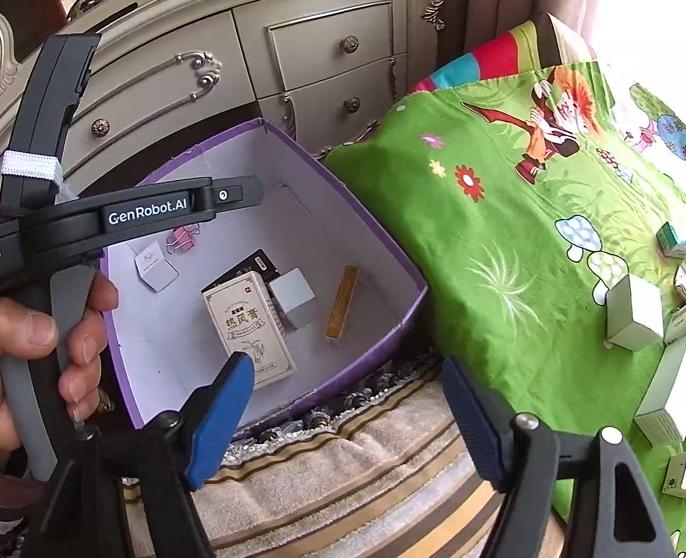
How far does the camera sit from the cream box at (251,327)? ~0.261 m
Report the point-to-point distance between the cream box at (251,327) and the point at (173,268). ~0.182 m
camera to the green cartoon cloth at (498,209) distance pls ~0.239 m
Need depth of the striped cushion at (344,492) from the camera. ~0.125 m
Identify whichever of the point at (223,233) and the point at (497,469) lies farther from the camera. the point at (223,233)
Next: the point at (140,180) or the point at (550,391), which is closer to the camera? the point at (550,391)
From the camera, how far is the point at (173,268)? ~0.365 m
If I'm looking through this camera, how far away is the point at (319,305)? ~0.337 m
